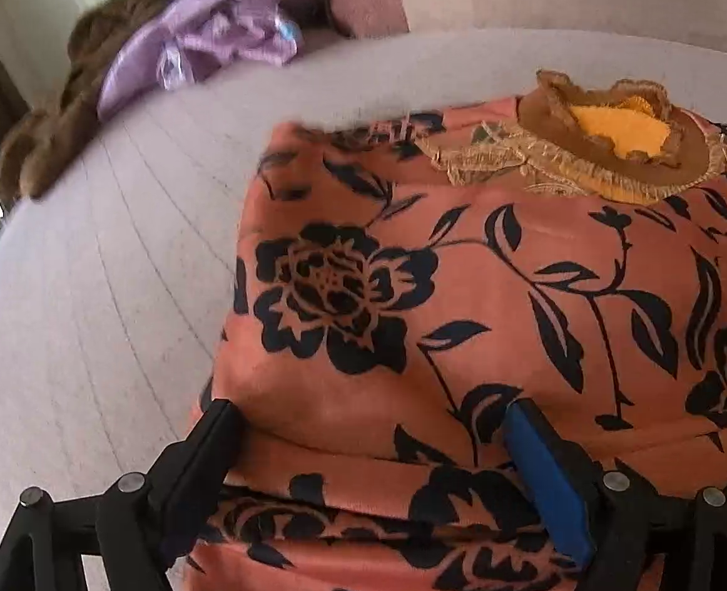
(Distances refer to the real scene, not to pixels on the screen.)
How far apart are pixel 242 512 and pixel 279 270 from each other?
0.089m

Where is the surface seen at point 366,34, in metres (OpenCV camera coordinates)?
(0.002, -0.349, 0.427)

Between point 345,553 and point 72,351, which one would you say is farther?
point 72,351

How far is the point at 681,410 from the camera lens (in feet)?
0.320

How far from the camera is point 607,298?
123 millimetres

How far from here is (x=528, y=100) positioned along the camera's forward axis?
0.221 metres

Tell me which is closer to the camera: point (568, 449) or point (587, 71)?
point (568, 449)

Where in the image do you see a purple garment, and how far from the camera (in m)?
(202, 38), 0.334 m

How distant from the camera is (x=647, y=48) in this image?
0.323 metres

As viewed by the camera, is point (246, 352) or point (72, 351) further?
point (72, 351)

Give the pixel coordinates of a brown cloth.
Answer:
(58,119)

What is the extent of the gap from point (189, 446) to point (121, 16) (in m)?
0.844

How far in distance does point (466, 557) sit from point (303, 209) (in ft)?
0.504

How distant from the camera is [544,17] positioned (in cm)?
36.7

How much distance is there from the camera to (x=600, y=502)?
0.063 m

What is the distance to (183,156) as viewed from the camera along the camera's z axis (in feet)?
1.013

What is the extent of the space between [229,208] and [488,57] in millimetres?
294

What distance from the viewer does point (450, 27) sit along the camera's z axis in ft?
1.319

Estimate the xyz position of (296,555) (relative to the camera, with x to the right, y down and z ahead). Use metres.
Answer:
(-0.020, 0.077, 0.094)
